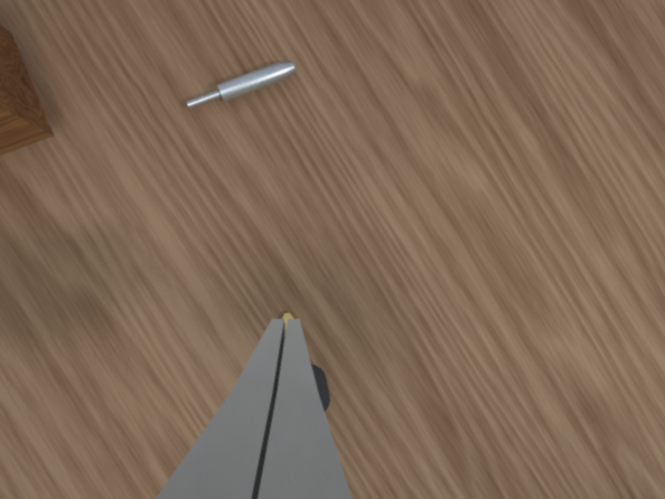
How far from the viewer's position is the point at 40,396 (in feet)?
0.679

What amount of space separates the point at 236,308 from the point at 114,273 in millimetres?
64

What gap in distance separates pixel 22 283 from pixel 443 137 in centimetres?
22.9

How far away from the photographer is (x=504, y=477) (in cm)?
22.3

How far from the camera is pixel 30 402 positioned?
207 millimetres

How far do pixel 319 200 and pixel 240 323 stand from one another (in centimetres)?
7.6

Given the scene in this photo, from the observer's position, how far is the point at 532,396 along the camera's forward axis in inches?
8.90

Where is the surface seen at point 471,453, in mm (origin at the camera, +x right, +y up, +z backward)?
(74, -108, -222)

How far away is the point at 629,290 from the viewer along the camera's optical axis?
23.3 cm

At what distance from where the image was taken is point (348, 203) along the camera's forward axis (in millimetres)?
222

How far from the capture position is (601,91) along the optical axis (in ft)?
0.773

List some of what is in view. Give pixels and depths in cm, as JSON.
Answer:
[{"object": "plug", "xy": [246, 83], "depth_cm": 21.2}]

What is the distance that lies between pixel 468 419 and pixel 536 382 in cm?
4.2

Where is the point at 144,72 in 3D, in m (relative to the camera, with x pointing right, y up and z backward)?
(-0.097, 0.092, -0.217)

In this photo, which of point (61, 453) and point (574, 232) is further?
point (574, 232)

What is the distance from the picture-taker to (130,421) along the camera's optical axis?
0.210m
